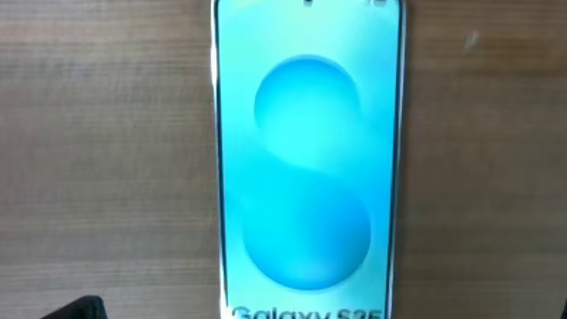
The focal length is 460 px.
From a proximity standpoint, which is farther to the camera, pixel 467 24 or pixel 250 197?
pixel 250 197

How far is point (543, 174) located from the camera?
0.177 m

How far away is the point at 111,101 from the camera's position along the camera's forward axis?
189 mm

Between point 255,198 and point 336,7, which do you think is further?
point 255,198

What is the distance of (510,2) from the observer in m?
0.165

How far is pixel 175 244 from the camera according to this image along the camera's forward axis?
0.653 ft

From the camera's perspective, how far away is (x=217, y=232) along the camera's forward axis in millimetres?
196

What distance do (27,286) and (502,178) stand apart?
0.205 m

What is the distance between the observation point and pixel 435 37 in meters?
0.171

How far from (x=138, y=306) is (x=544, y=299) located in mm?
176

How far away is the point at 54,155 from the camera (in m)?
0.196

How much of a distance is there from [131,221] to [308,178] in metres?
0.076

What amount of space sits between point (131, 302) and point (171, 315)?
0.018 m

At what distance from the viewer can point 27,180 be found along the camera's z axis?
0.653 feet

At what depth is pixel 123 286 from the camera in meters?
0.206

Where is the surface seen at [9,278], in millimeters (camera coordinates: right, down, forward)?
(-116, 51, 210)

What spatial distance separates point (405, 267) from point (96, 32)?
0.506ft

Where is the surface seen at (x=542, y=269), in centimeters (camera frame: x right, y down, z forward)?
(11.1, 4.7, 18.6)

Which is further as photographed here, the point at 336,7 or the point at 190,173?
the point at 190,173

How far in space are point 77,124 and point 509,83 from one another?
0.559 ft

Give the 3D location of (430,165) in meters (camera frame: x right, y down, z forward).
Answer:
(0.060, 0.003, 0.181)
